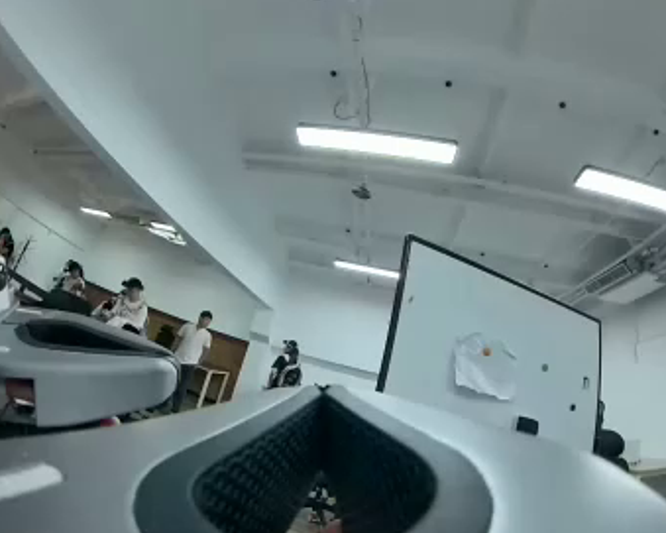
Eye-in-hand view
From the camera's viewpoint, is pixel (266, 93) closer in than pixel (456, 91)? no
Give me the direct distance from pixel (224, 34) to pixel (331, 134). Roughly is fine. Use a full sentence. The segment joining pixel (224, 34) and pixel (331, 134) has a length of 1.5 m.
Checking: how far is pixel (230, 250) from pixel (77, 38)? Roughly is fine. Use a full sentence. The 3D distance between pixel (230, 250) and pixel (77, 38) comes to 3.3 m.
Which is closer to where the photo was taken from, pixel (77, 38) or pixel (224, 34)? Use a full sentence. Between pixel (77, 38) and pixel (224, 34), the one that comes first in depth is pixel (77, 38).
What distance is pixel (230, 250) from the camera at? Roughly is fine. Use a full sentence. Pixel (230, 250) appears at a camera distance of 4.3 m.
